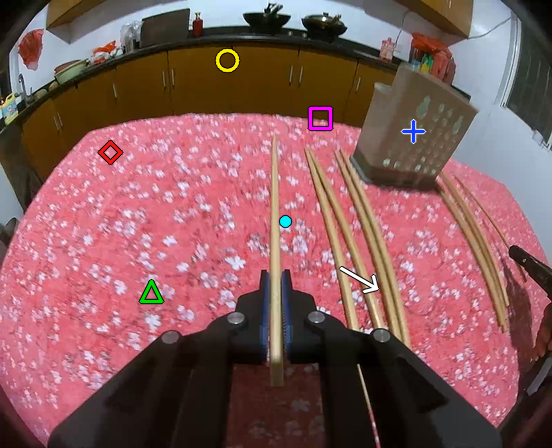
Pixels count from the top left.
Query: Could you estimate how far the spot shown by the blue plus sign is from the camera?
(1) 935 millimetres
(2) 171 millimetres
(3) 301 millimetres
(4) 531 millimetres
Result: 2
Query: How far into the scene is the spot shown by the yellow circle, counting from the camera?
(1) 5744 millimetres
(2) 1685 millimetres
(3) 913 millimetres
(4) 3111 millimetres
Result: 3
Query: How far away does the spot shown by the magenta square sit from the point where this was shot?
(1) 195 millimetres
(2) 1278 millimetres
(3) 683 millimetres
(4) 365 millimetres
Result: 2
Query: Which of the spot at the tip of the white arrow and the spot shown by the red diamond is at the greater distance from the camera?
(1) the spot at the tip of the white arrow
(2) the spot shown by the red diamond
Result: 2
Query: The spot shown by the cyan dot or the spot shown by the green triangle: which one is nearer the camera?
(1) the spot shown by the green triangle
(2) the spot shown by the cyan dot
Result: 1
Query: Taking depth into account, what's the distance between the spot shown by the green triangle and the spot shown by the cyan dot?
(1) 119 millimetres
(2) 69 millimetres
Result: 1
